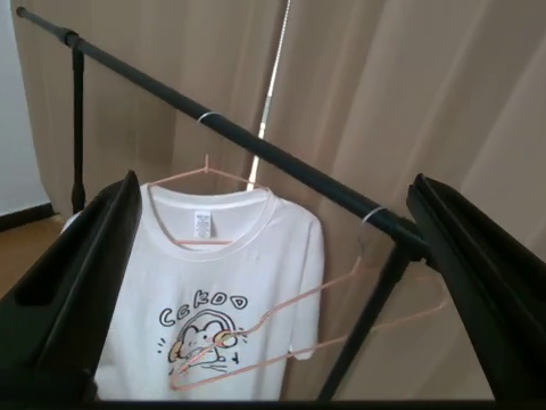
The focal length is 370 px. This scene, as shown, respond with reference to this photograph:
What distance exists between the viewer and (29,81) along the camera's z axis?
59.94 inches

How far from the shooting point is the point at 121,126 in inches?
44.92

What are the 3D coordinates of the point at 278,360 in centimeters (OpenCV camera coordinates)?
(1.1, 33.6, 79.0)

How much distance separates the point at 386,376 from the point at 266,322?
10.86 inches

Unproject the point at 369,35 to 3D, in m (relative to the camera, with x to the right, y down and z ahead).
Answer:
(0.152, -0.268, 0.589)

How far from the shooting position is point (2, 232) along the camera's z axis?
181.9 cm

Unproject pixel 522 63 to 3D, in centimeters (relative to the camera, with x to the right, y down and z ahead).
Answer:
(30.7, -17.4, 46.6)

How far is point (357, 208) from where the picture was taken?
1.284ft

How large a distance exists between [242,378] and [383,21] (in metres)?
0.75

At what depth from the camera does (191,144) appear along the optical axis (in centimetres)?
94.2

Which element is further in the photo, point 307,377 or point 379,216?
point 307,377

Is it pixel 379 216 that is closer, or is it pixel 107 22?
pixel 379 216

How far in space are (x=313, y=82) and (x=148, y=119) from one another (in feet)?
1.82

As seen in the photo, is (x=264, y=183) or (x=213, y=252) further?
(x=264, y=183)

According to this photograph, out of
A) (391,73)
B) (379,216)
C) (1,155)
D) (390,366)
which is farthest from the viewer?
(1,155)

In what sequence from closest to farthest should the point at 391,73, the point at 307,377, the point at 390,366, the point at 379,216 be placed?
1. the point at 379,216
2. the point at 391,73
3. the point at 390,366
4. the point at 307,377

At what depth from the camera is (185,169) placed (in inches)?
38.91

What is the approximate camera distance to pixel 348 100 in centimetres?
64.8

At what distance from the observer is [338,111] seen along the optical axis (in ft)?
2.19

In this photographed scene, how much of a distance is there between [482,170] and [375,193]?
0.582 ft

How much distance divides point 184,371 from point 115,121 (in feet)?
2.64

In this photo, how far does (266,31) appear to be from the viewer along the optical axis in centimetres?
70.6

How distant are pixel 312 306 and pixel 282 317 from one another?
0.219ft
